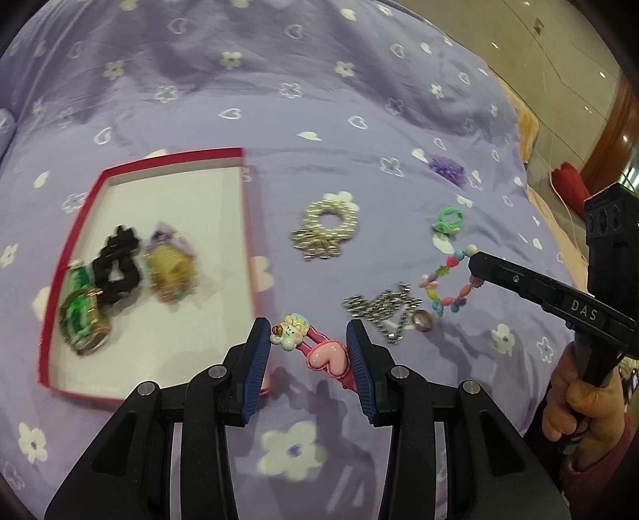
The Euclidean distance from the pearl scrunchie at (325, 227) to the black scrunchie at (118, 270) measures 217mm.
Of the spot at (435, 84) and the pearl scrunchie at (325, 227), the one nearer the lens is the pearl scrunchie at (325, 227).
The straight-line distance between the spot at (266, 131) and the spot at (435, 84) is 462mm.
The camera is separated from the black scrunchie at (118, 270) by 185mm.
